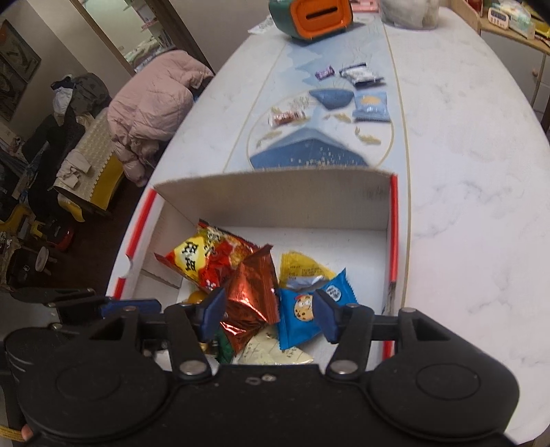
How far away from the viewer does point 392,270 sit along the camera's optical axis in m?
0.165

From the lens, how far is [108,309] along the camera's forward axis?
7.00 inches

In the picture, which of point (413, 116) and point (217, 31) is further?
point (217, 31)

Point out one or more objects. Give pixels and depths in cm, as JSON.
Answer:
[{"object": "light-blue packet", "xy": [371, 104], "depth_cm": 35.5}, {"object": "yellow packet", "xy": [303, 268], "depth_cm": 26.1}, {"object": "worktop", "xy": [463, 171], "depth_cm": 27.4}, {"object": "purple candy", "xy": [325, 73], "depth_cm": 45.0}, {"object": "blue cookie packet", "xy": [304, 311], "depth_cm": 23.6}, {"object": "red-and-white candy", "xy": [287, 116], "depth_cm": 42.9}]

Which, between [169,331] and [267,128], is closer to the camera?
[169,331]

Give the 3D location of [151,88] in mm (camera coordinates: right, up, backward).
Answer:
(-527, 643, -906)

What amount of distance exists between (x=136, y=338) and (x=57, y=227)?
110.69 inches

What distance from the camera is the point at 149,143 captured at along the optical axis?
1.016 meters

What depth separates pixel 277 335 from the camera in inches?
9.76

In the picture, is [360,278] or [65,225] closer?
[360,278]

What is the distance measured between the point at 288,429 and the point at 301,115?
18.15 inches

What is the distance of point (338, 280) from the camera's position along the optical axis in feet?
0.839

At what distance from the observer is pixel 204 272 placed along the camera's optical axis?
269 millimetres

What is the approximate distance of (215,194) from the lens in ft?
0.959

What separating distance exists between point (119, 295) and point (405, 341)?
28.4 centimetres

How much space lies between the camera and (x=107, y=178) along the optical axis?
1596 millimetres

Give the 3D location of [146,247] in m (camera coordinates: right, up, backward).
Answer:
(-0.151, -0.016, -0.286)

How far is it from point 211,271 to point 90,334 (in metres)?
0.208
